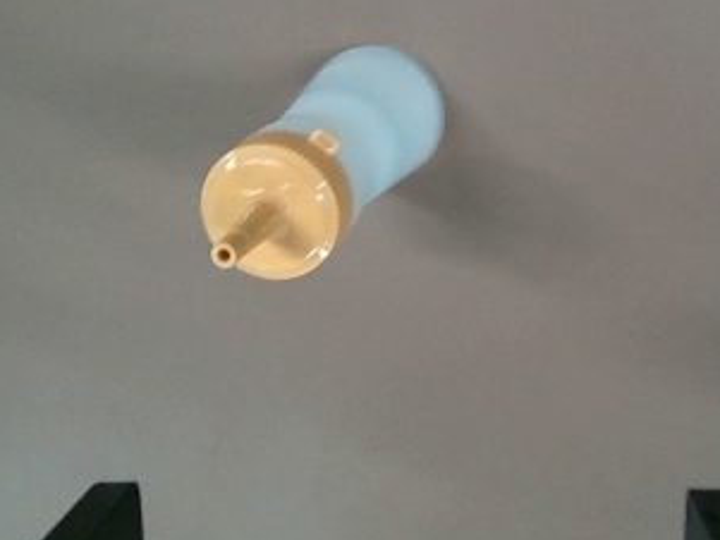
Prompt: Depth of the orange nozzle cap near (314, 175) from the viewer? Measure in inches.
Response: 12.9 inches

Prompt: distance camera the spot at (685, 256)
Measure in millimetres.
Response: 455 millimetres

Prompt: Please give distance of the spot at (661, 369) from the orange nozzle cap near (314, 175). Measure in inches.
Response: 9.8 inches

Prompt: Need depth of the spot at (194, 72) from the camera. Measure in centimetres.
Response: 49.4 centimetres

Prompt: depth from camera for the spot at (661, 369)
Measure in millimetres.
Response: 483 millimetres

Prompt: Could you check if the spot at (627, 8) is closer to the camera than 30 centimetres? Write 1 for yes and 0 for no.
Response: 0

